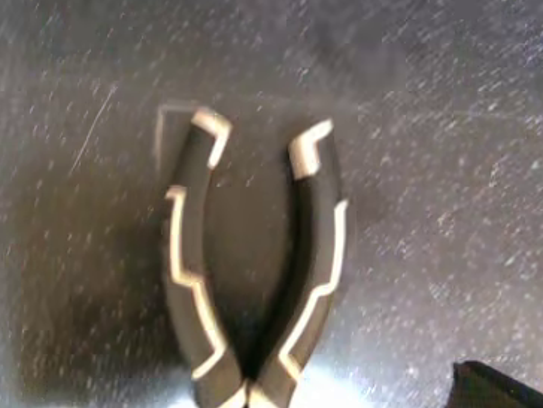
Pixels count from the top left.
Question: is pixel (x=111, y=235) further away than 6.1 cm from cam
True or false?
Answer: true

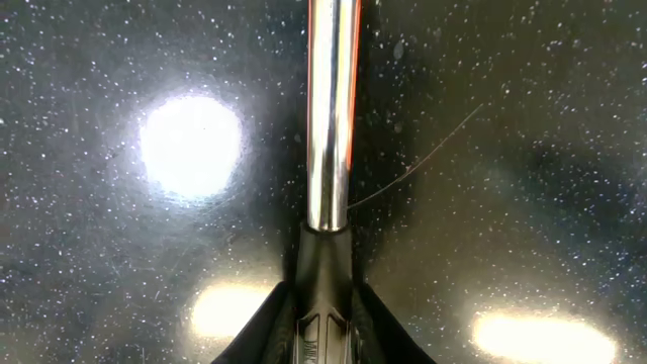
Question: is pixel (x=475, y=24) further away than 10 cm from cam
True or false?
Answer: false

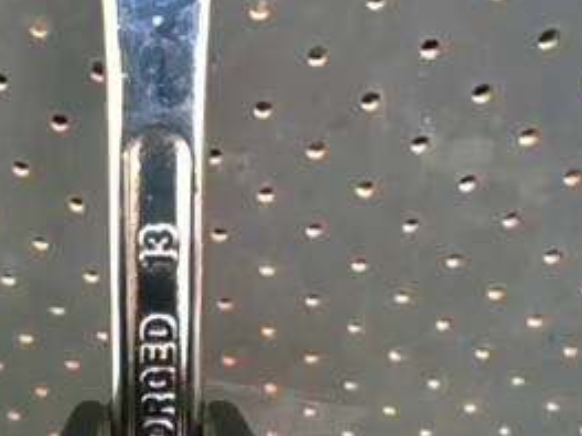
Question: is pixel (x=355, y=171) further away than 10 cm from cam
True or false?
Answer: true

